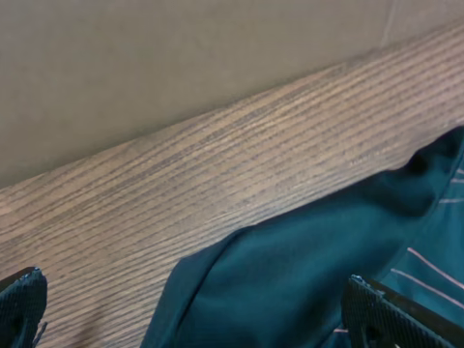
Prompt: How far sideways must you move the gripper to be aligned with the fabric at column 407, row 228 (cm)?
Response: right: 9.6 centimetres

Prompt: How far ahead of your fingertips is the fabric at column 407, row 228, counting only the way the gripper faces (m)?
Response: 0.045 metres

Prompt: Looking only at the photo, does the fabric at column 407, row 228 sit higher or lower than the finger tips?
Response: higher

